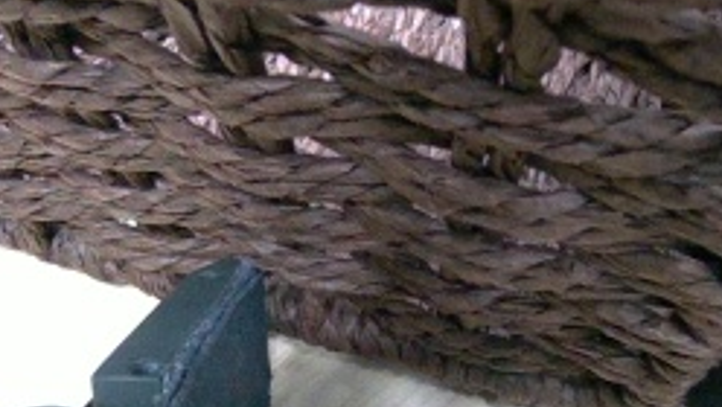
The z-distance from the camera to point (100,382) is 6.4 centimetres.
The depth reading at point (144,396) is 6.4 centimetres.
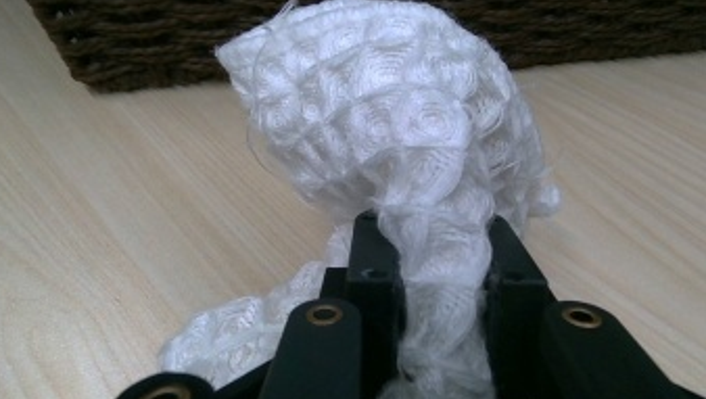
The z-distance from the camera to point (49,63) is 22.7 centimetres.
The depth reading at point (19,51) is 23.1 centimetres.
